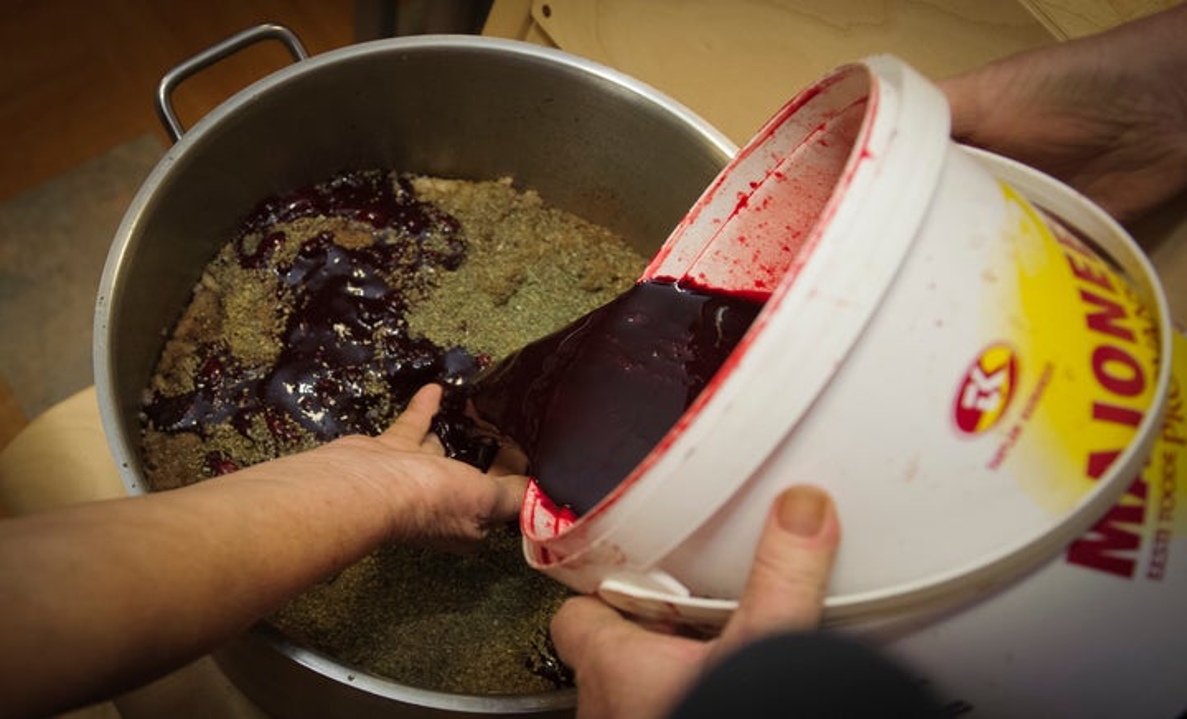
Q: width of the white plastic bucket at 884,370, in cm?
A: 27.0
